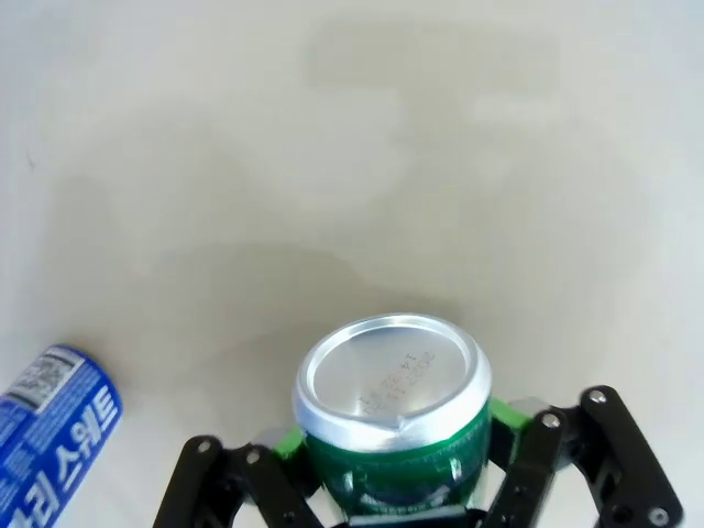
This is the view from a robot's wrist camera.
the point at <395, 341> depth (from camera): 11.5 centimetres
depth to the point at <276, 72>: 10.8 centimetres
farther object (the point at <210, 345> | the point at <372, 457>): the point at <210, 345>
the point at <111, 505> observed depth: 21.1 centimetres
the point at <435, 197> distance from viewpoint: 12.4 centimetres
the point at <134, 217> depth: 12.7 centimetres
